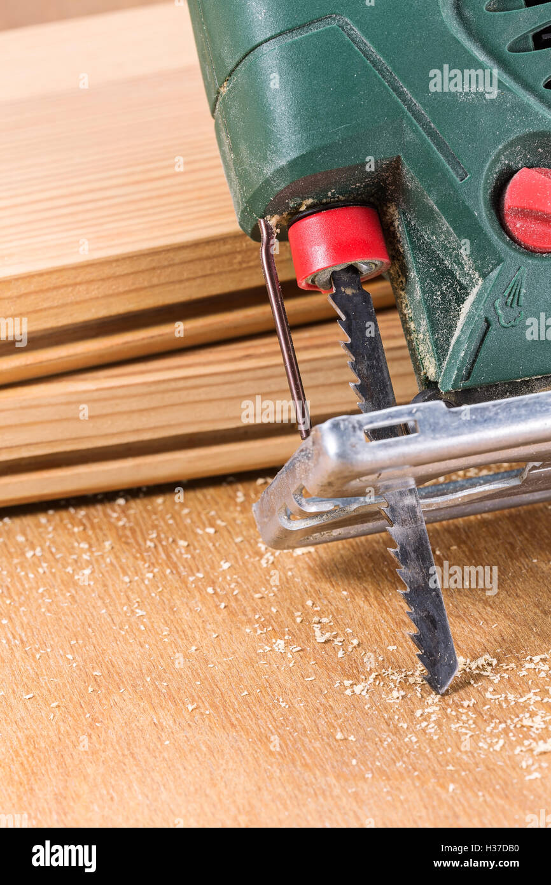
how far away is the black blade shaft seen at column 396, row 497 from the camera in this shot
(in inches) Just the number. 9.1
